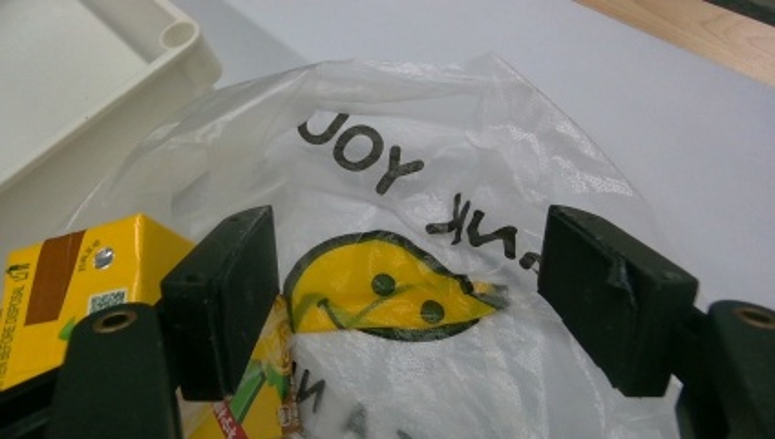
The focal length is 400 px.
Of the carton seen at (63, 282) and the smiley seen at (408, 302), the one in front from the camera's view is the carton.
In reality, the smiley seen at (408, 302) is 2.0 in wide.
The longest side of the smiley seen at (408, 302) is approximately 4.1 in.
